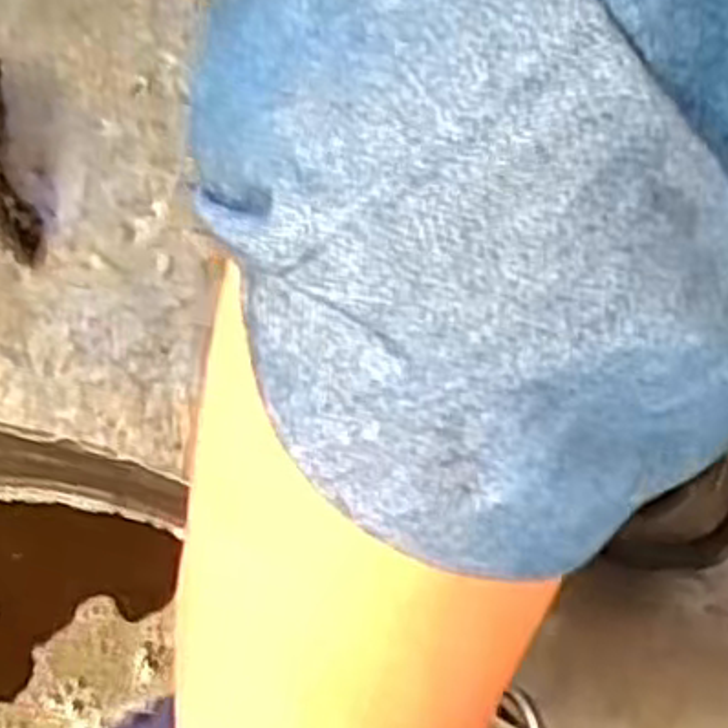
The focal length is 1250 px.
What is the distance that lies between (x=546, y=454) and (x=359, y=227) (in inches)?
1.68

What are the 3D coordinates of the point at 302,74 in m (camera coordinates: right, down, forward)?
(-0.008, -0.037, 0.164)

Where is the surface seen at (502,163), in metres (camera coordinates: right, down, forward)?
(0.017, -0.024, 0.150)

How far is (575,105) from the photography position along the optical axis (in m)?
0.145

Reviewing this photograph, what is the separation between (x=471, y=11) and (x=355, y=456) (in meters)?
0.064

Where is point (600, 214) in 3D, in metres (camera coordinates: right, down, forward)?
(0.029, -0.018, 0.151)

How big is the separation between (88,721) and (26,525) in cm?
7.8

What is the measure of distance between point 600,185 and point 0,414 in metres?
0.685

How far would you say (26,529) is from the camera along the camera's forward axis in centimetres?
47.3

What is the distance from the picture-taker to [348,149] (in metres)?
0.158

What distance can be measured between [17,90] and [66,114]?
1.46 inches

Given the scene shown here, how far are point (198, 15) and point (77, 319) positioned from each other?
24.0 cm

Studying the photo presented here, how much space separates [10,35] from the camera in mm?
892

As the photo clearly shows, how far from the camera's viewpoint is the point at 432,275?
6.16 inches

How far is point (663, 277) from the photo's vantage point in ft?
0.515

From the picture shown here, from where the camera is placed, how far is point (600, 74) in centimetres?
14.4

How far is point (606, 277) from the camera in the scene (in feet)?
0.508

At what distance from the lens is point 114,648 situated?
458mm
